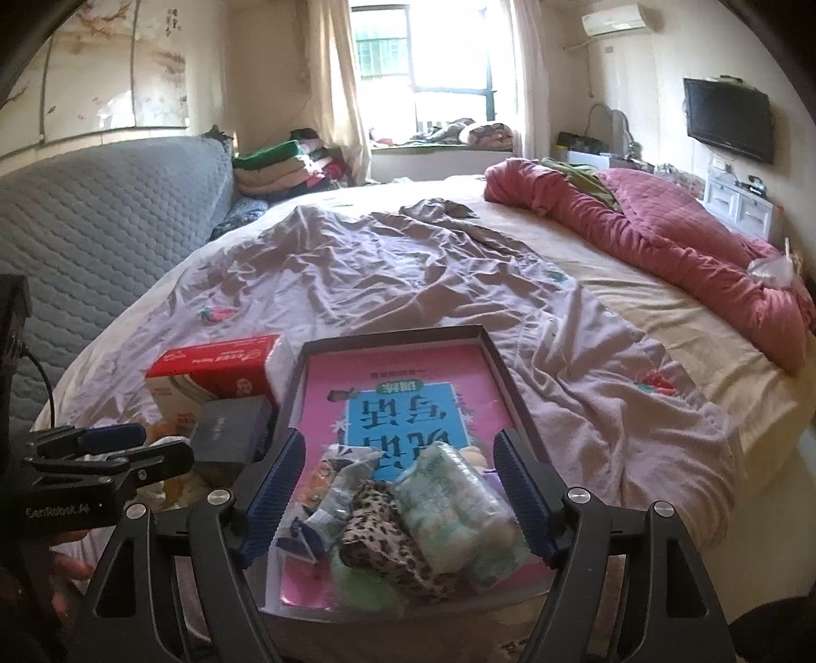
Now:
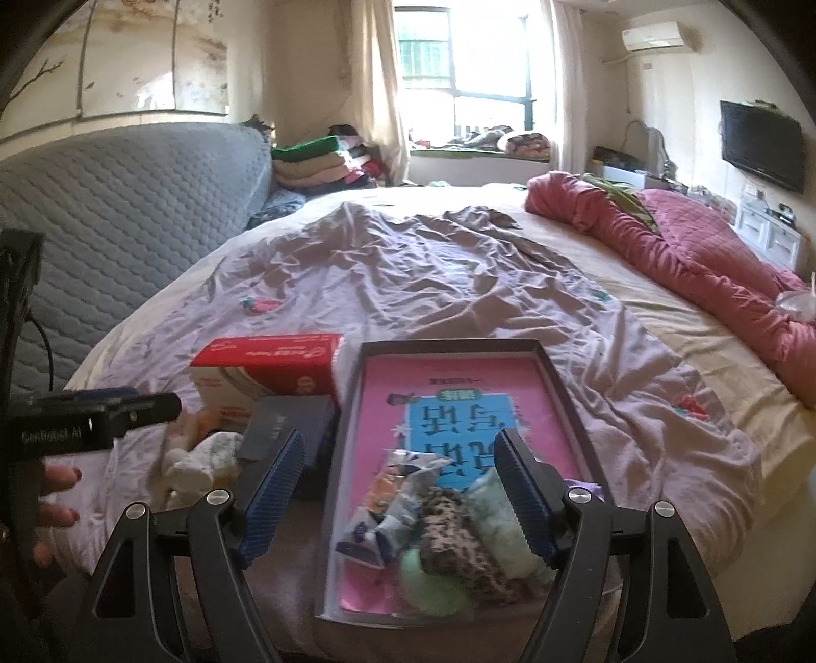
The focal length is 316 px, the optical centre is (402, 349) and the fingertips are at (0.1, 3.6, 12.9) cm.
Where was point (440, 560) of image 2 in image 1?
[352, 552]
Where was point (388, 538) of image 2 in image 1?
[318, 532]
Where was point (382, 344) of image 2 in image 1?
[323, 342]
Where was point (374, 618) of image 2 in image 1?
[311, 613]
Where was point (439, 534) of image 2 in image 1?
[355, 526]
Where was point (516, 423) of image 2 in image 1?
[459, 411]
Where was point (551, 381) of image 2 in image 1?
[496, 366]
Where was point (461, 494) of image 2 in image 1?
[393, 487]
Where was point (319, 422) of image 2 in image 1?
[254, 421]
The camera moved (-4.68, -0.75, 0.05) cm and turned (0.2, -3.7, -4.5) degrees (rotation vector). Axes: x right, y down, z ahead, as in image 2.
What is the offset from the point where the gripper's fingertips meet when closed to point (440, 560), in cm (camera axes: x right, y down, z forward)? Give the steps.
Same point in image 1: (352, 552)
Lens distortion: too large to triangulate
Estimated depth ≈ 14.4 cm
Right of the camera ≈ 2.1 cm
Down from the camera ≈ 11.6 cm
Offset = (right, down, depth) − fingertips = (2.1, 11.6, 14.4) − (0.1, 3.6, 12.9) = (2.0, 8.0, 1.5) cm
If I closed now, would that point be between the fingertips? no
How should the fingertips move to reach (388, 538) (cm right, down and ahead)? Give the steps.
Same point in image 1: (318, 532)
Lens distortion: too large to triangulate
Estimated depth ≈ 19.1 cm
Right of the camera ≈ -1.0 cm
Down from the camera ≈ 13.1 cm
Offset = (right, down, depth) − fingertips = (-1.0, 13.1, 19.1) − (0.1, 3.6, 12.9) = (-1.1, 9.5, 6.2) cm
If I closed now, would that point be between the fingertips? no
